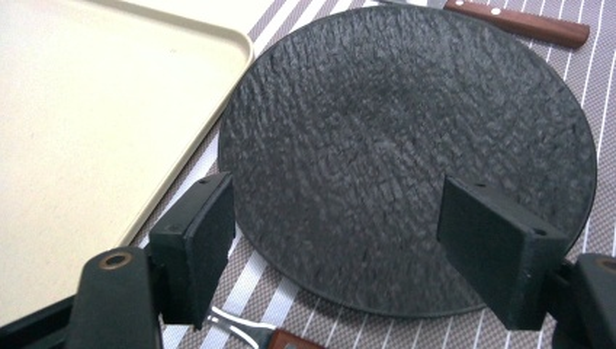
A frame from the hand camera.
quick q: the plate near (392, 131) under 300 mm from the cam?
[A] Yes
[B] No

[A]

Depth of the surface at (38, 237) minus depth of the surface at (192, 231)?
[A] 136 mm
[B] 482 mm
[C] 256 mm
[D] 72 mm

[A]

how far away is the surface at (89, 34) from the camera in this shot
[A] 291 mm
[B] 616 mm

[A]

